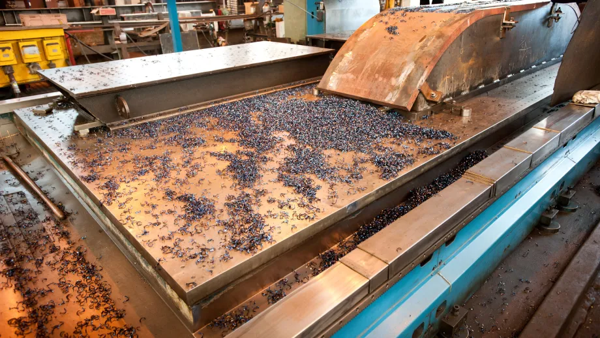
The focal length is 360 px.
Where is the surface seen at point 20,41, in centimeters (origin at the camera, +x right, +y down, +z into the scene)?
(-335, -153, 431)

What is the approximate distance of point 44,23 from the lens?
6434 millimetres

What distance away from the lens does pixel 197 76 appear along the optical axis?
2234 mm

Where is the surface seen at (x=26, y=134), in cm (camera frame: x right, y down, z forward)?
(-178, -22, 233)

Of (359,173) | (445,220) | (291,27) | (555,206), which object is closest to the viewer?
(445,220)

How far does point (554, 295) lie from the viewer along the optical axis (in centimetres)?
171

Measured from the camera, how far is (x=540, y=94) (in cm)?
233

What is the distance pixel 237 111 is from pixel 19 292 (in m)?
1.32

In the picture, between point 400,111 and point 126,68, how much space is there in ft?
5.94

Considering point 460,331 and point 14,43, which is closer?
point 460,331

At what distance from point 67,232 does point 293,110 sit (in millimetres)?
1267

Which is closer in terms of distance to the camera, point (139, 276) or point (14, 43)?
point (139, 276)

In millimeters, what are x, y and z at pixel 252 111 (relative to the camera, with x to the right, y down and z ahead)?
(-285, -339, 2139)

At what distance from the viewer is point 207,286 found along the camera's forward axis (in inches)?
36.2

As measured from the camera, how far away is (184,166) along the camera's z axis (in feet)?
4.96

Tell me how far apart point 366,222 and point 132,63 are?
6.88 ft

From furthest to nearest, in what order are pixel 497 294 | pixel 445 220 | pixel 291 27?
pixel 291 27
pixel 497 294
pixel 445 220

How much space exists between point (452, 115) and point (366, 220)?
39.4 inches

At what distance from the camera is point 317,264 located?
123cm

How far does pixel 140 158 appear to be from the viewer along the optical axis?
159 centimetres

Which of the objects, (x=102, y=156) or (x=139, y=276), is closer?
(x=139, y=276)

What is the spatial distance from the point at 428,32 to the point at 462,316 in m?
1.50

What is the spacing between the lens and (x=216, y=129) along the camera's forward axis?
1.90 m
